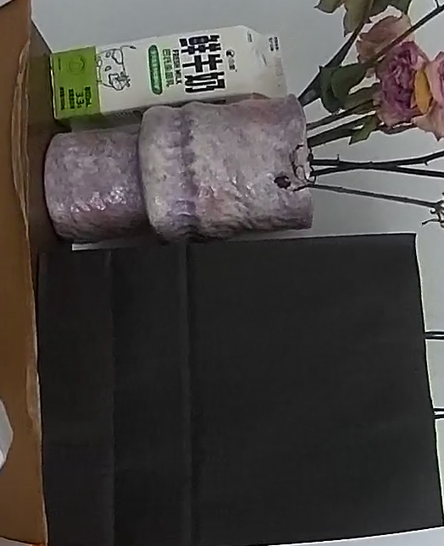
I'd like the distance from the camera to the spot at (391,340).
About 51.4 cm.

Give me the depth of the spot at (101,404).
About 50.1 cm.

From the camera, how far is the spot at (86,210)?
About 56.8 cm.

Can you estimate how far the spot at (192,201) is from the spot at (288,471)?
About 24.1 cm.

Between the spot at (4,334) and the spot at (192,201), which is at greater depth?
The spot at (192,201).

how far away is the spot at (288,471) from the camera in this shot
About 47.8 cm.

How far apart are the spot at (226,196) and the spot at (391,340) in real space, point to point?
About 18.6 cm.

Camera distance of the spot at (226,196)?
About 54.2 cm.

